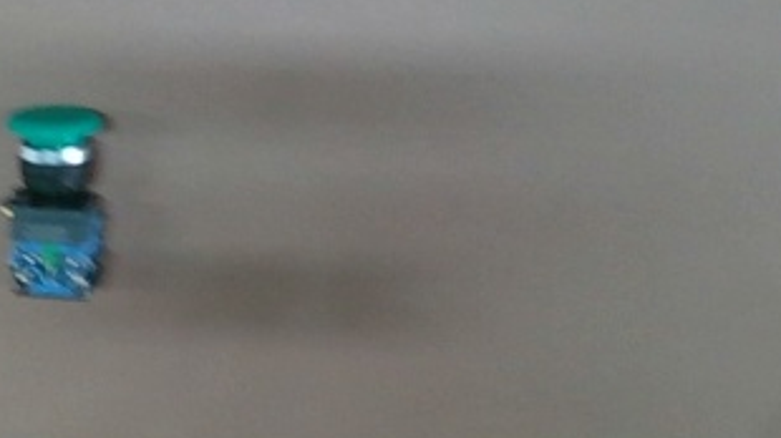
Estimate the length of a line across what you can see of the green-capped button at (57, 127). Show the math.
True size ≈ 3.8 cm
Endpoints: (8, 127), (102, 127)
Size in pixels = 102 - 8 = 94 px
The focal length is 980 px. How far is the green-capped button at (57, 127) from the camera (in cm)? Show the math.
Distance = focal length · true size / size in pixels = 980 · 3.8 / 94 = 39.6 cm
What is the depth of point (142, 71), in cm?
41.8
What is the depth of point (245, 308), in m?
0.44
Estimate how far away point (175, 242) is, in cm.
43.7
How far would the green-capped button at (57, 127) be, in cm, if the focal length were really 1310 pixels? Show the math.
Distance = focal length · true size / size in pixels = 1310 · 3.8 / 94 = 53.0 cm
